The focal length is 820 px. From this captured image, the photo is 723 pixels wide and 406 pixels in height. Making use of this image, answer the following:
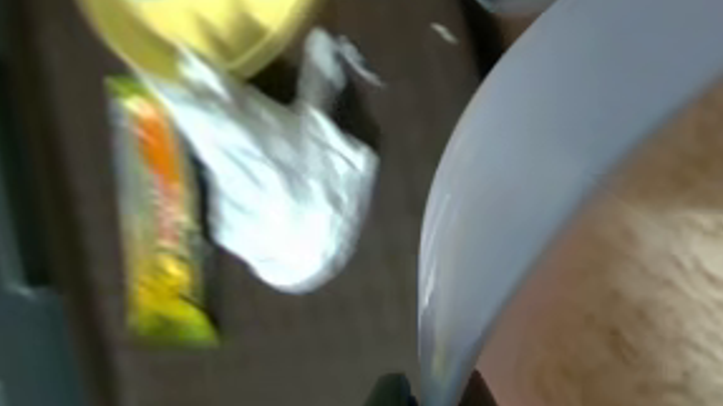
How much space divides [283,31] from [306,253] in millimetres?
96

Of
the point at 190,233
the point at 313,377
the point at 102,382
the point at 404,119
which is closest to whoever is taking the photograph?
the point at 404,119

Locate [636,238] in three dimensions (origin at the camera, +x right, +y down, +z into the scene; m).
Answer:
(0.046, 0.006, 0.134)

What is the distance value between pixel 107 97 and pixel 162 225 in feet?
0.271

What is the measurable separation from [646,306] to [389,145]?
0.206 m

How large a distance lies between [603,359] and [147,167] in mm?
321

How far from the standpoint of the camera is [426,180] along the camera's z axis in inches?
12.88

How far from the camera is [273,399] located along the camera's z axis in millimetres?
402

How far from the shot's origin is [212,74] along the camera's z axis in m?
0.357

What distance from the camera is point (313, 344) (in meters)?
0.381

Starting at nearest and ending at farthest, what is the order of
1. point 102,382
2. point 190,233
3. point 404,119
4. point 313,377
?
point 404,119 < point 313,377 < point 190,233 < point 102,382

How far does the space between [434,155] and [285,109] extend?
0.071 m

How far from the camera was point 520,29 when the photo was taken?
291 millimetres

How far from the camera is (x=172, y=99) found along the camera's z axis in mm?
365

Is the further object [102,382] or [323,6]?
[102,382]

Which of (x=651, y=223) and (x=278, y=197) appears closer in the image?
(x=651, y=223)

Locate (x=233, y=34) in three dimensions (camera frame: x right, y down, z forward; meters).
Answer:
(-0.060, -0.080, 0.384)

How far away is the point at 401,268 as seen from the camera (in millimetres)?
342

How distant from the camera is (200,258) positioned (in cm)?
41.4

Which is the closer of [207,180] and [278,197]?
[278,197]

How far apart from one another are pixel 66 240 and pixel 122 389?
9.1cm

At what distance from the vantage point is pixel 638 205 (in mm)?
131

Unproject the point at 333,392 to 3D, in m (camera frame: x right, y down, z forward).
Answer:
(-0.012, 0.084, 0.377)
